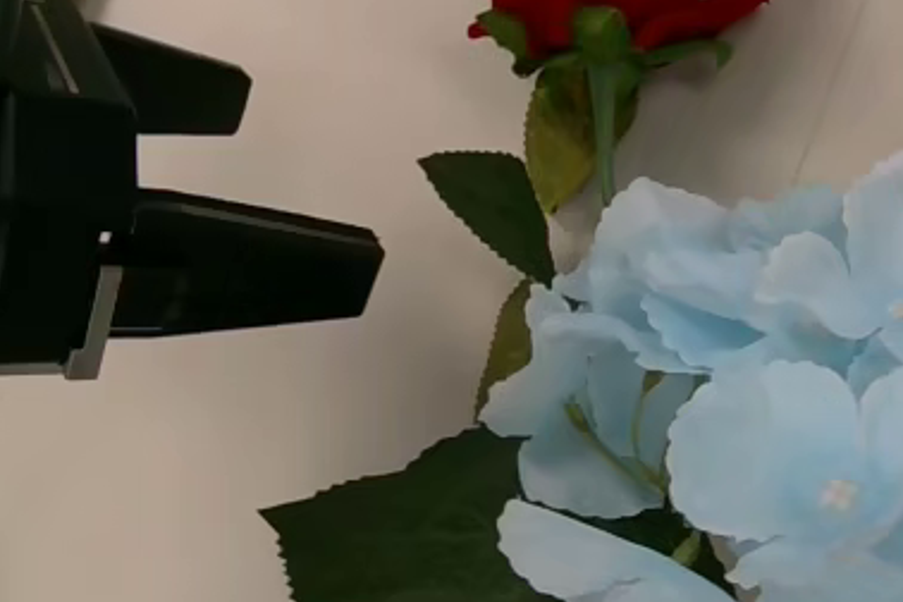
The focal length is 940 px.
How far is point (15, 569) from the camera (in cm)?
49.3
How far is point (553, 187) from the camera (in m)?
0.30
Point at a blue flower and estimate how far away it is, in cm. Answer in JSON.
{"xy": [801, 467], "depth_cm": 14.2}
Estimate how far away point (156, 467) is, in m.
0.42
